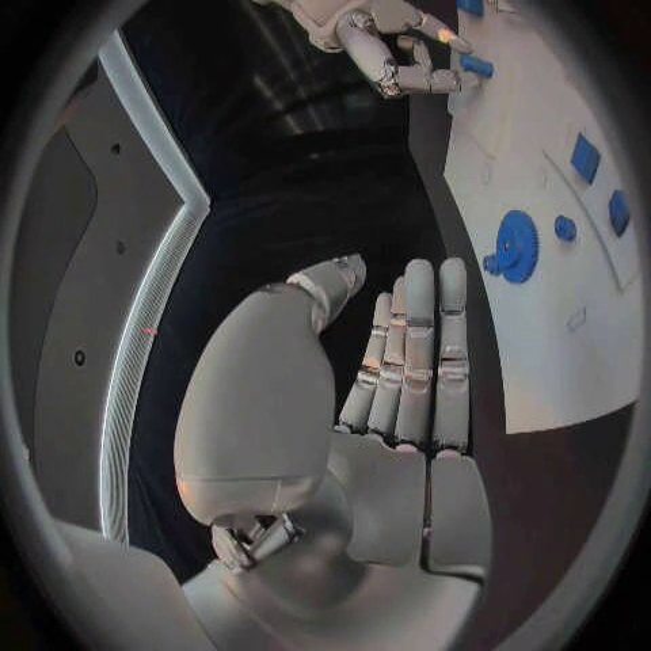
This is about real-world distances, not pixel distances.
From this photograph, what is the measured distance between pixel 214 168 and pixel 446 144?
136.7 centimetres

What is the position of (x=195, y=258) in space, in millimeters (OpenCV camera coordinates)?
(-823, -340, 952)

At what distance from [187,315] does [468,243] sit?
1.137 meters

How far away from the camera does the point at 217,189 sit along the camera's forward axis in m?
1.091

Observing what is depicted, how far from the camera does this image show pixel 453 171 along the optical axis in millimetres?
268

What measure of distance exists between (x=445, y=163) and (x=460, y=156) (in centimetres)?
7.7

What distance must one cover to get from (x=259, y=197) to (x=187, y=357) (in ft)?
2.639

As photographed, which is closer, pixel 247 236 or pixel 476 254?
pixel 476 254

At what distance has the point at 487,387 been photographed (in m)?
0.208

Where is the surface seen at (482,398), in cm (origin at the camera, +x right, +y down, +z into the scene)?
(23.7, 8.8, 21.9)

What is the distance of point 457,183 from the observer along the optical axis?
260 mm

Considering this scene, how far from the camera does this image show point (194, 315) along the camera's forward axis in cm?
80.0

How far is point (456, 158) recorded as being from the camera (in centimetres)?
24.5

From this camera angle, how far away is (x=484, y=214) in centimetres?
19.3

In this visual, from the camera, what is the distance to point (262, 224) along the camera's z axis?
2.823ft

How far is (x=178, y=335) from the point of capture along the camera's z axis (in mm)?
795

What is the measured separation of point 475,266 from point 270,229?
0.841 metres

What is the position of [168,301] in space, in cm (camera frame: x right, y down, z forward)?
(-101.0, -12.6, 91.4)

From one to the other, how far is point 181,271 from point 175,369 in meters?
0.546
